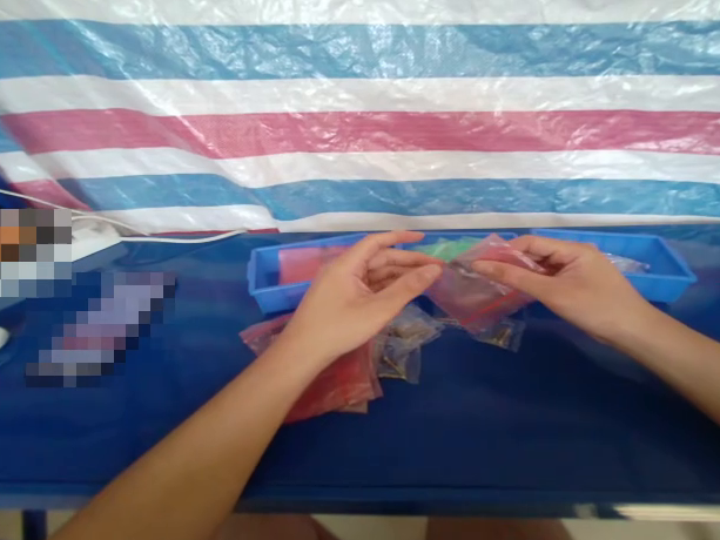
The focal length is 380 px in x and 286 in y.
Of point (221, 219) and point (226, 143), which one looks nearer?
point (226, 143)

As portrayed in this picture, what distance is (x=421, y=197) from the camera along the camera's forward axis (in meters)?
0.564

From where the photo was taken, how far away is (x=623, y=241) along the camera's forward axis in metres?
0.440

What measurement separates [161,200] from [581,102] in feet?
2.145

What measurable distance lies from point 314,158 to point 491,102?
263 millimetres

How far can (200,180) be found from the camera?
0.577m

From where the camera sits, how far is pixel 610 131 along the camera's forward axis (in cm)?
47.9

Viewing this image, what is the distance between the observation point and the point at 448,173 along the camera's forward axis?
534mm

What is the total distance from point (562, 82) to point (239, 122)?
1.402 ft

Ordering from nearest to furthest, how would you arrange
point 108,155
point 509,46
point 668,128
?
point 509,46, point 668,128, point 108,155

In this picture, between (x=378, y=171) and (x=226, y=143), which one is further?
(x=378, y=171)

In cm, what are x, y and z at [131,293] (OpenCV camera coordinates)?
(-26.2, 3.3, 46.9)

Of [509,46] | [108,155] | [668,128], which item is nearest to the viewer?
[509,46]

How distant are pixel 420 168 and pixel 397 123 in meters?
0.090

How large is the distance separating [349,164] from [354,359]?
0.347 metres

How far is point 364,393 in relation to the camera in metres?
0.333

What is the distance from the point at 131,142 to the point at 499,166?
1.765 ft

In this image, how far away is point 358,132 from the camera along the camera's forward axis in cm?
49.4

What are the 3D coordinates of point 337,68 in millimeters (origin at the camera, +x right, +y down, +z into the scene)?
(-29, -324, 421)

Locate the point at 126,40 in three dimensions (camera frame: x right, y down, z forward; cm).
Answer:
(-25.8, -33.2, 38.3)

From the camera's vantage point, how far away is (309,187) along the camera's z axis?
1.861ft

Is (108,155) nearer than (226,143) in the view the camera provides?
No

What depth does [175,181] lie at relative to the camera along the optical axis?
0.586 metres
